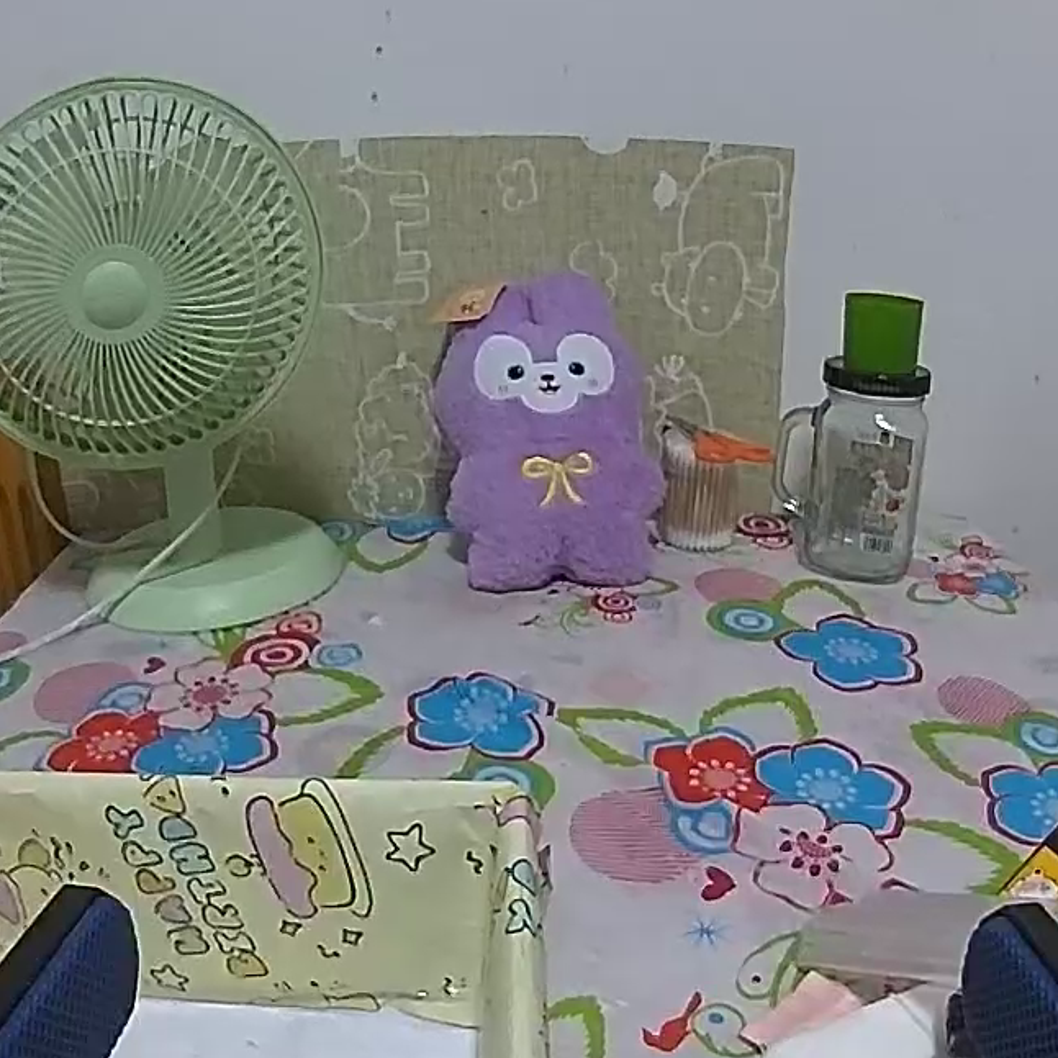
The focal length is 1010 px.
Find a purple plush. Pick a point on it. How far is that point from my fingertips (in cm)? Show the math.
Where the fingertips would meet: pixel (541, 873), depth ~ 13.1 cm
Purple plush: pixel (538, 392), depth ~ 63.4 cm
Forward = object depth - fingertip depth = 63.4 - 13.1 = 50.3 cm
Right of the fingertips ~ -0.3 cm
Down from the fingertips ~ -17.4 cm
Total distance = sqrt(forward**2 + right**2 + down**2) = sqrt(50.3**2 + (-0.3)**2 + (-17.4)**2) = 53.2 cm
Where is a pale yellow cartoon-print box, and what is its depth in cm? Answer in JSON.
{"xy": [274, 886], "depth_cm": 28.6}
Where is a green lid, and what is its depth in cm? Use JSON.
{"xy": [883, 325], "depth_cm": 59.8}
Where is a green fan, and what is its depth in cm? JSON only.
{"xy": [128, 266], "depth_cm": 45.5}
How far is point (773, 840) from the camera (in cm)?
40.9
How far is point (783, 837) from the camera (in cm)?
41.2
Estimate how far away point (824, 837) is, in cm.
41.0
